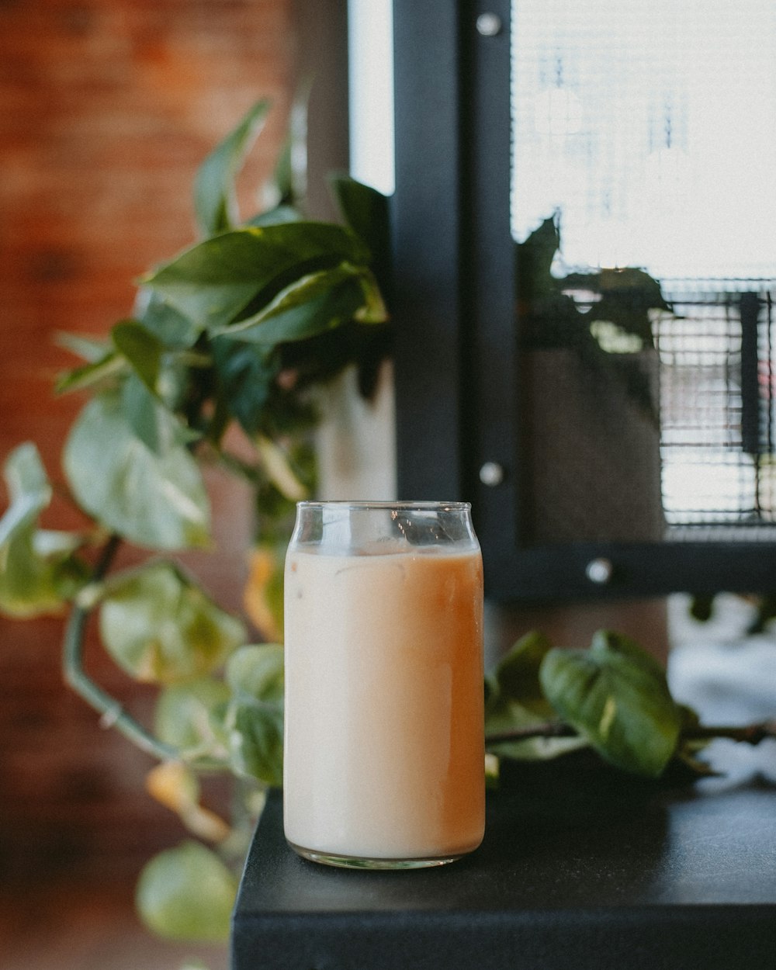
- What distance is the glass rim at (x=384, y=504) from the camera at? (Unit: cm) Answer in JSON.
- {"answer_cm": 55.2}
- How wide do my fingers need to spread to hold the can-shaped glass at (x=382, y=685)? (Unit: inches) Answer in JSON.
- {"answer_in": 2.8}
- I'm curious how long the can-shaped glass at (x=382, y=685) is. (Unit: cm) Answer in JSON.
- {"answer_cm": 13.4}
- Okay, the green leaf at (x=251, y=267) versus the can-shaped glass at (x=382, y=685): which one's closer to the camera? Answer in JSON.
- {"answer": "can-shaped glass"}
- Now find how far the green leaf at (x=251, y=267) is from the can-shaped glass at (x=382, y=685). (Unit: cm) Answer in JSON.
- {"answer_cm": 21.7}
